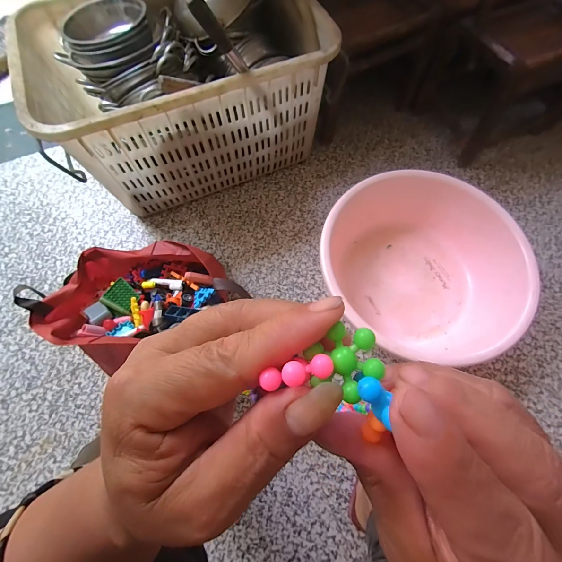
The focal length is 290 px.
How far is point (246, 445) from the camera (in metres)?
0.096

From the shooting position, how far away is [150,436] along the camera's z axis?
9.8 cm

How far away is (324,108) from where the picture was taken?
869mm

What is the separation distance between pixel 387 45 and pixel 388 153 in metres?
0.309

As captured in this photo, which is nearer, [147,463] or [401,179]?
[147,463]

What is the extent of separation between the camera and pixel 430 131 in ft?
3.442

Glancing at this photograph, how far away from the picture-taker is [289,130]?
81.0cm

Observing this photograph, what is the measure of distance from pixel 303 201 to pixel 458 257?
0.488 metres

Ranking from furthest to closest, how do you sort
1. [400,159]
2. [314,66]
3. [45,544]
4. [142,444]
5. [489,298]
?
[400,159] → [489,298] → [314,66] → [45,544] → [142,444]

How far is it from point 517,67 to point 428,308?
0.678 meters

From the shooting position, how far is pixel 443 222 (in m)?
0.814

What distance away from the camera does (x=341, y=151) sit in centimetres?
101.0

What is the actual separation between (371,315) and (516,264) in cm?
36.5

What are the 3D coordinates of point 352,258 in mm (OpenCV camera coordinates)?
(212, -69, 851)

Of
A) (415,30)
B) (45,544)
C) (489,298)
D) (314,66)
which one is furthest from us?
(415,30)

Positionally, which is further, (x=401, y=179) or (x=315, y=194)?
(x=315, y=194)

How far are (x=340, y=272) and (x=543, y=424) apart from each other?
0.611 m

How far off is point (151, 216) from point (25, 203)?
428 millimetres

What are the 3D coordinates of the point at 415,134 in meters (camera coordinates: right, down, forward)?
(0.499, -0.544, 1.042)

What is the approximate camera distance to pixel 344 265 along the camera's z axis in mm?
840

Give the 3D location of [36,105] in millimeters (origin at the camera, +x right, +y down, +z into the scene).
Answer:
(-516, -372, 617)

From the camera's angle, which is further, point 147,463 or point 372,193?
point 372,193

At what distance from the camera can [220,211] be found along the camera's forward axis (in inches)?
36.61
